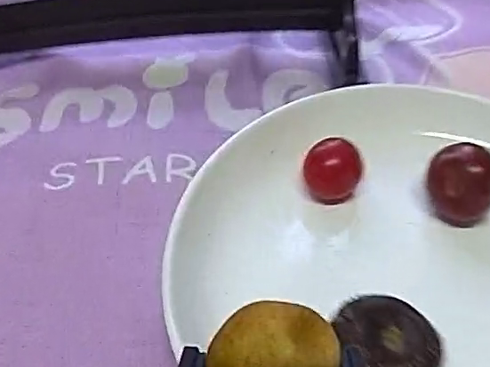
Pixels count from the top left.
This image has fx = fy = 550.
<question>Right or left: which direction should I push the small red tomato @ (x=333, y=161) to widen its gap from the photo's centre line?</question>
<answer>Right.</answer>
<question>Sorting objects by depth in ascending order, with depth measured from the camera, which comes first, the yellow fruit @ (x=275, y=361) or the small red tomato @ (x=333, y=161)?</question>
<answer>The yellow fruit.</answer>
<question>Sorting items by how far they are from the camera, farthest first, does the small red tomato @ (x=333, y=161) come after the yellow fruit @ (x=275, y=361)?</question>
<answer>No.</answer>
